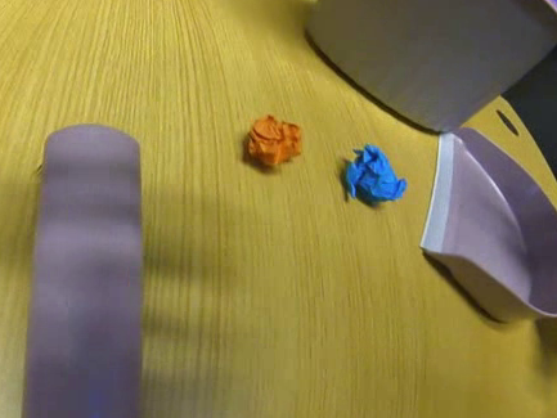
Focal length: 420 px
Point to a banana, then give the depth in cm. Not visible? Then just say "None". None
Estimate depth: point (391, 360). 19.4 cm
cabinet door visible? no
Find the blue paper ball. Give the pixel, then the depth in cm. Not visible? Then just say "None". (374, 174), 23.9 cm
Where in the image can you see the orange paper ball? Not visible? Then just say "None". (272, 142)
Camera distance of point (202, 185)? 19.4 cm
